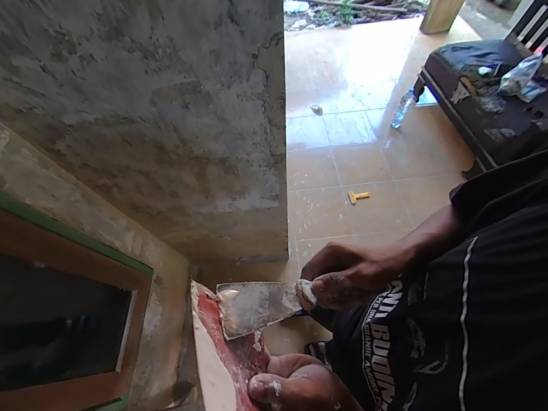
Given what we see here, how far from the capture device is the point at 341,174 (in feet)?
5.75

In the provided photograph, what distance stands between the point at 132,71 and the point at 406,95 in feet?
6.31

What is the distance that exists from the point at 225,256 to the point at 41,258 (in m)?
0.88

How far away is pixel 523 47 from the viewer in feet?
5.97

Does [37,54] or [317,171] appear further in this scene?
[317,171]

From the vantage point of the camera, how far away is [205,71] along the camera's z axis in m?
0.45

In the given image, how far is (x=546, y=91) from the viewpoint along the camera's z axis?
1.56 m

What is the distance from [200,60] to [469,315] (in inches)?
20.64

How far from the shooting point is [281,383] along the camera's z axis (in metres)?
0.21

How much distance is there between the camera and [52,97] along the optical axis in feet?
1.53

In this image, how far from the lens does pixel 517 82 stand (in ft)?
4.99

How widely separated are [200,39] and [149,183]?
471mm

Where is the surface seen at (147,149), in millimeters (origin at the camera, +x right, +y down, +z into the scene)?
(-326, -145, 604)

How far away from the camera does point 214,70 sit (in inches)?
17.48

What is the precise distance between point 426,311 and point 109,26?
602 mm

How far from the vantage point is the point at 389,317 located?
0.32 metres

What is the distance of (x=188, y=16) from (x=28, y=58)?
296mm

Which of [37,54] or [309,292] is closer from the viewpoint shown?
[309,292]

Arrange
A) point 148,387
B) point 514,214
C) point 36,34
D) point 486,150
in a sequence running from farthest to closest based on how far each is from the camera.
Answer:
point 486,150, point 148,387, point 36,34, point 514,214

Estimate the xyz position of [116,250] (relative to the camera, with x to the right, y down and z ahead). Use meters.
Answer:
(-0.543, 0.156, 0.804)

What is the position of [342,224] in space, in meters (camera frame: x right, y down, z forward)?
(0.459, 0.126, 1.575)

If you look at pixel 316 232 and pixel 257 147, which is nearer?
pixel 257 147

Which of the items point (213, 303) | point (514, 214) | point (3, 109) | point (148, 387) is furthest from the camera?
point (148, 387)
